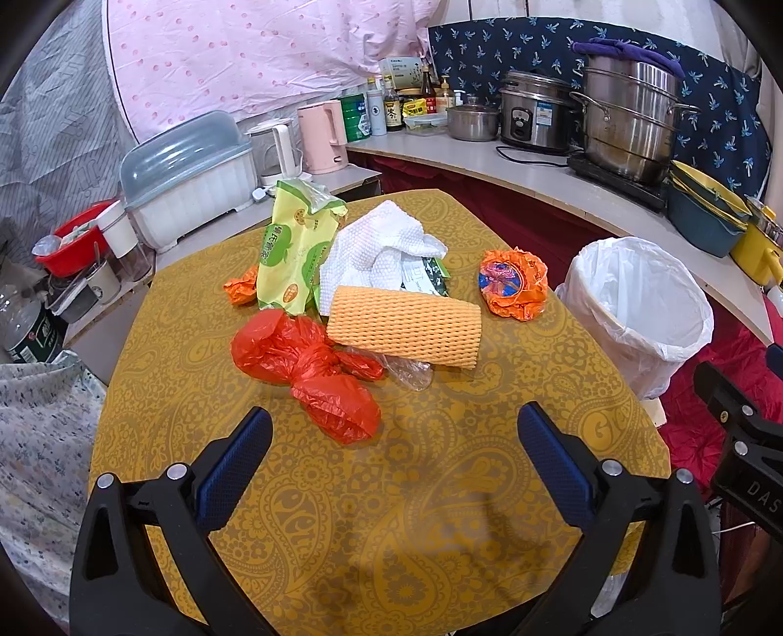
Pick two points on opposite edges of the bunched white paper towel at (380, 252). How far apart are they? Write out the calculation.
Actual size ≈ 13.0 cm
Edge pixels: (320, 292), (421, 225)
Size in the image = √((421 - 320)² + (292 - 225)²) = 121 px
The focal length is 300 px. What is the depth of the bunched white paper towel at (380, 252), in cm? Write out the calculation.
Depth = focal length × actual size / size in the image = 300 × 13.0 / 121 = 32.2 cm
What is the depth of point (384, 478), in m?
0.224
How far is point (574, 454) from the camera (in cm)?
7.1
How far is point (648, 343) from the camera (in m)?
0.255
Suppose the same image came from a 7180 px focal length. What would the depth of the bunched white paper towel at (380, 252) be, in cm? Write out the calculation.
Depth = focal length × actual size / size in the image = 7180 × 13.0 / 121 = 771.4 cm
